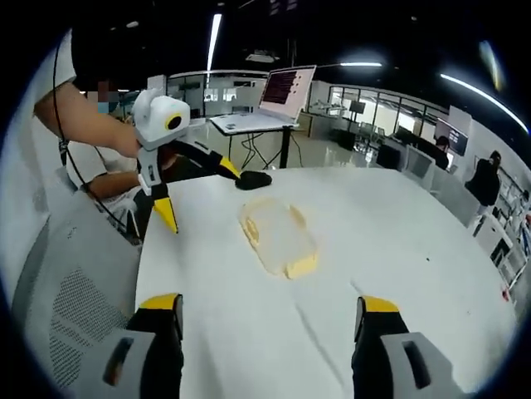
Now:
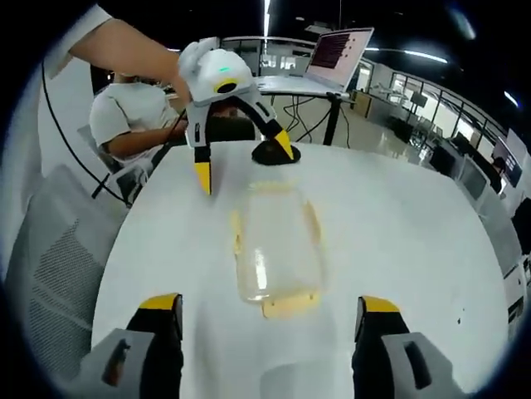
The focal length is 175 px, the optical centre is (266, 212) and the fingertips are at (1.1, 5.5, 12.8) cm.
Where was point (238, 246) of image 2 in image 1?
[256, 241]
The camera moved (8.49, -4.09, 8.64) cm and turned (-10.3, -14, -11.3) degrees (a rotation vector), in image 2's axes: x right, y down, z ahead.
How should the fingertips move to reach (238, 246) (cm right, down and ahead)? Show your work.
In image 1: (256, 241)
Lens distortion: small
With the camera's turn undone = (256, 241) rotated by (10.3, 14, 11.3) degrees = (296, 211)
Disparity in x = 296 − 238 = 58 px
Pixels from centre = 296 − 266 = 30 px
Depth = (focal length × move right − pixels from centre × move ahead) / disparity = (175 × 8.49 − 30 × 8.64) / 58 = (1485.75 − 259.2) / 58 = 1226.55 / 58 = 21.1 cm
Right of the camera = (x − centre x) × depth / focal length = (238 − 266) × 21.1 / 175 = -3.4 cm
Down from the camera = (y − centre y) × depth / focal length = (246 − 212) × 21.1 / 175 = 4.1 cm
From the fingertips = (right, down, depth) − fingertips = (-3.4, 4.1, 21.1) − (1.1, 5.5, 12.8) = (-4.5, -1.4, 8.3) cm
Between the fingers? no
